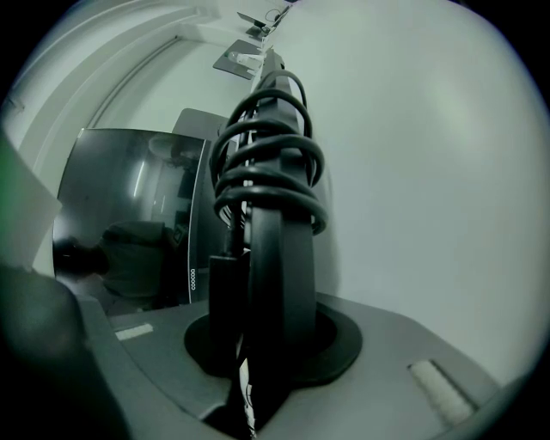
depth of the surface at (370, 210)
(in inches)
3.0 inches.

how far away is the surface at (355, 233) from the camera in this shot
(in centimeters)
8.5 centimeters.

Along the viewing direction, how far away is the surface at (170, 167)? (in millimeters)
216 millimeters.

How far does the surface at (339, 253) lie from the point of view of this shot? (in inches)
3.7 inches.

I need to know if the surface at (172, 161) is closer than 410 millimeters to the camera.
Yes.

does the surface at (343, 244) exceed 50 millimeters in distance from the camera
Yes.

